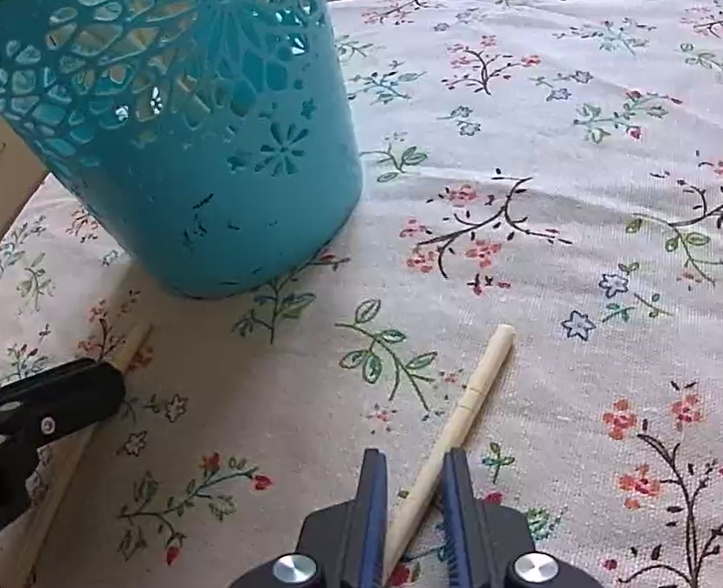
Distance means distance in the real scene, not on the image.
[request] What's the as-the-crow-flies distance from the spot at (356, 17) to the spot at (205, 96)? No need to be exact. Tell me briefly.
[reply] Looks like 235mm.
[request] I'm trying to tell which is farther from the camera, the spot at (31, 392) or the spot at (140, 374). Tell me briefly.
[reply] That would be the spot at (140, 374).
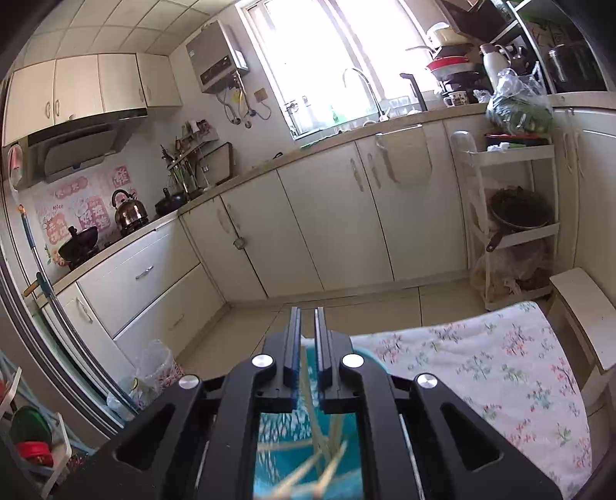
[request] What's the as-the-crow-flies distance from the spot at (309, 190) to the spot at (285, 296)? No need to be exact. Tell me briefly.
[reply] Looks like 633mm.
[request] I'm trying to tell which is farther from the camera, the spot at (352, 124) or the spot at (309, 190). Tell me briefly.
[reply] That would be the spot at (352, 124).
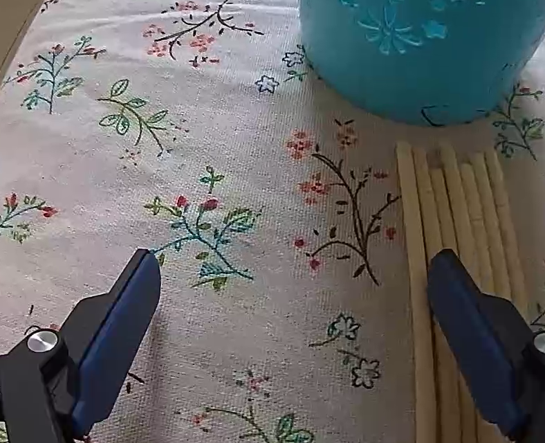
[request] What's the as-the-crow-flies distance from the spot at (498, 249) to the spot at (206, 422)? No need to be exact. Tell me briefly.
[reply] Looks like 107mm.
